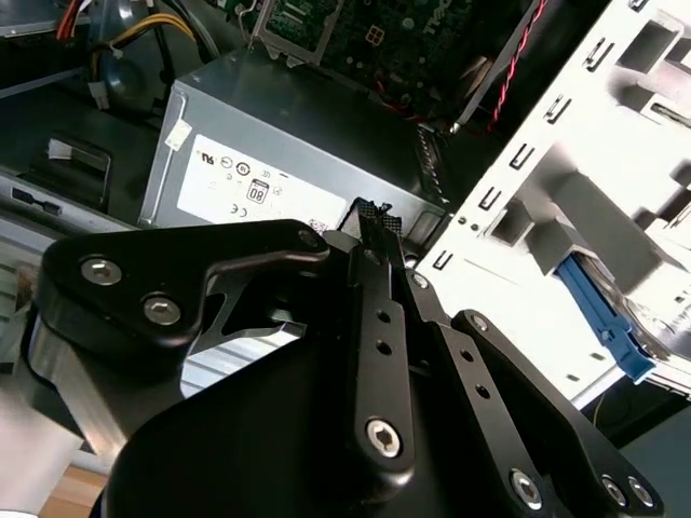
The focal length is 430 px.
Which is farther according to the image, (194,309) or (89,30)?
(89,30)

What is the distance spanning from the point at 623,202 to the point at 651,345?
145 mm

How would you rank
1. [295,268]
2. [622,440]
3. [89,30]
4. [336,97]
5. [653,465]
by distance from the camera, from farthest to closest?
1. [622,440]
2. [653,465]
3. [89,30]
4. [336,97]
5. [295,268]

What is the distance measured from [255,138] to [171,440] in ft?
0.528

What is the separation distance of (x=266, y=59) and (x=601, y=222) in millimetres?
257

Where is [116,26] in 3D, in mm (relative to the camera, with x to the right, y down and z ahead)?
(-165, -167, 306)

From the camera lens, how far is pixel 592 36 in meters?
0.152

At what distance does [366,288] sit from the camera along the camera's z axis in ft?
0.332

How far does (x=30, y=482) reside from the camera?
352 millimetres

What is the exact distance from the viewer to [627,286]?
24.9cm

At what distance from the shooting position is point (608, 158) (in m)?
0.344

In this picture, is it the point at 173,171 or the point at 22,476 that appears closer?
the point at 173,171

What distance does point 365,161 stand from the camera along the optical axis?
8.36 inches

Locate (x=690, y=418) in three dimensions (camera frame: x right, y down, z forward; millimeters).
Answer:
(1309, 610, 1598)

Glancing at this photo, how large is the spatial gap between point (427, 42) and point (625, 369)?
0.250 m

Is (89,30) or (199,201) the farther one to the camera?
(89,30)

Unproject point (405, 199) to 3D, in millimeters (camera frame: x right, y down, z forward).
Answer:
(30, -28, 208)

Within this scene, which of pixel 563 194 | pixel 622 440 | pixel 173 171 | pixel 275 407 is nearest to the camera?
pixel 275 407

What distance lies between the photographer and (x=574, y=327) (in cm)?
45.0

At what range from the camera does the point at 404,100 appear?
1.028 ft

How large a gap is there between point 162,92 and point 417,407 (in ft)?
1.097

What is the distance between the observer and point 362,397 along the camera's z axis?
68 millimetres

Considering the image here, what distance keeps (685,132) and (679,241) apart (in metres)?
0.096
